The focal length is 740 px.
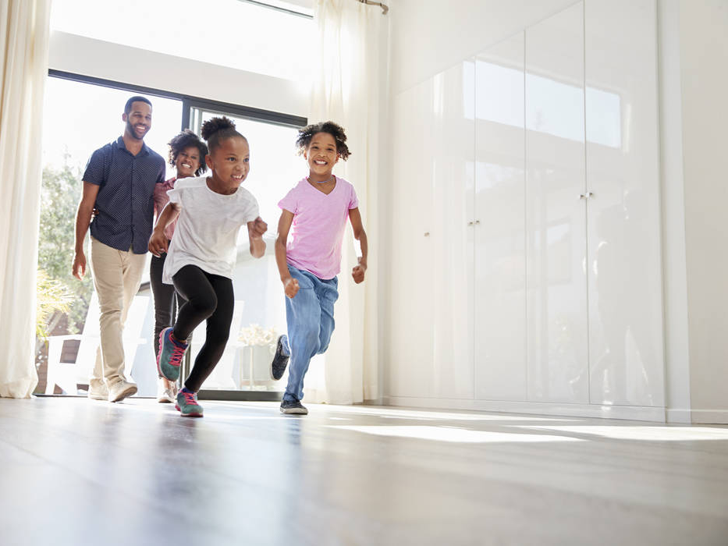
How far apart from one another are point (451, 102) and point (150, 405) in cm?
265

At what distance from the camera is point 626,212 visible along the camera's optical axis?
349 cm

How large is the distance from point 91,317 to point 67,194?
398 cm

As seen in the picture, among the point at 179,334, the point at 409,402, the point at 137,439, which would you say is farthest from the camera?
the point at 409,402

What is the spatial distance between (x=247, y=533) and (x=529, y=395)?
3536mm

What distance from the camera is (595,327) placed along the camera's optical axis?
11.7ft

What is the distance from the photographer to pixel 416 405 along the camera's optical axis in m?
4.78

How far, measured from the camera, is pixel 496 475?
0.96 meters

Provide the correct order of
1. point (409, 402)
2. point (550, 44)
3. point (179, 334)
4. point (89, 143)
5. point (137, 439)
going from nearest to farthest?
point (137, 439) < point (179, 334) < point (550, 44) < point (409, 402) < point (89, 143)

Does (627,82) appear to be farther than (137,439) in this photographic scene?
Yes

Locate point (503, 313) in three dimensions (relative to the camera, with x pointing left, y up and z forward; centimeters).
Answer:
(-78, -23, 414)

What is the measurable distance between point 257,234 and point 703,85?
2.23 meters

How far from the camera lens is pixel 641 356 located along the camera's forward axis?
11.0 feet

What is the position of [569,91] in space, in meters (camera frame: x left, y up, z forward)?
(-1.07, 0.94, 3.85)

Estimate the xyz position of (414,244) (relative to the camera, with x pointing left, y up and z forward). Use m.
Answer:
(-0.34, 0.19, 4.95)

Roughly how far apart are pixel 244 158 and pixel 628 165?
1.87 metres

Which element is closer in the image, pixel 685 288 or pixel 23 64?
pixel 685 288

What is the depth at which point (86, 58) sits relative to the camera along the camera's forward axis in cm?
447

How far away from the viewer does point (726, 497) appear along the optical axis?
0.81 m

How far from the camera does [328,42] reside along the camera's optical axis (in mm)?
5140

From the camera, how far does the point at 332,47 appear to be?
5137 millimetres

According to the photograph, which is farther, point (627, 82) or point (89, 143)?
point (89, 143)

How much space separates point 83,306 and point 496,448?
8.49 m
